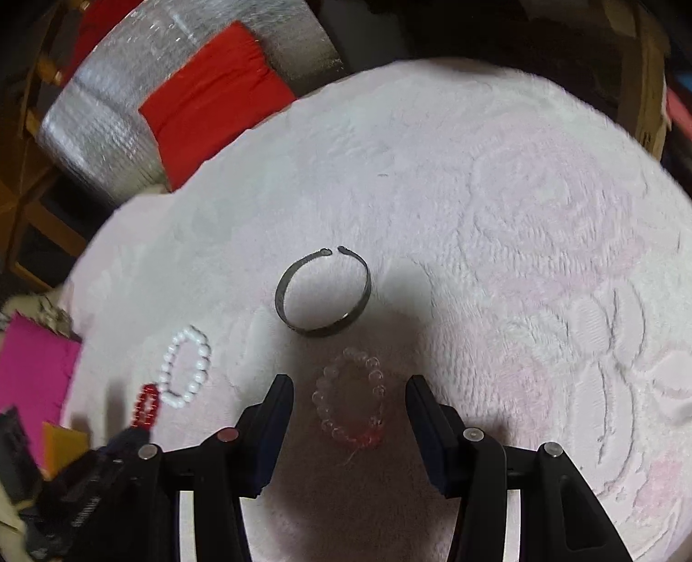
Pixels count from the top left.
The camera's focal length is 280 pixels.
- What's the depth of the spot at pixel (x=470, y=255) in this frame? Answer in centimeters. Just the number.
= 14
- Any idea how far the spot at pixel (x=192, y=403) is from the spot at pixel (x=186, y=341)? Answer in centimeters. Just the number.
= 6
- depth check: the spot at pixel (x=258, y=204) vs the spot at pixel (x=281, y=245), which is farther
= spot at pixel (x=258, y=204)
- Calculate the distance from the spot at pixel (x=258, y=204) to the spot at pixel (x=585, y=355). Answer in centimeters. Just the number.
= 28
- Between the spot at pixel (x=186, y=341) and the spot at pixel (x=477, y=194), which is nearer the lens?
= spot at pixel (x=477, y=194)
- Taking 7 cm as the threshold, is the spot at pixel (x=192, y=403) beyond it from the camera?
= yes
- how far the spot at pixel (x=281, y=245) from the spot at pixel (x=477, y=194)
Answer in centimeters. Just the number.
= 14
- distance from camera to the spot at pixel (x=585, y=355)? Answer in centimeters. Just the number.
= 9
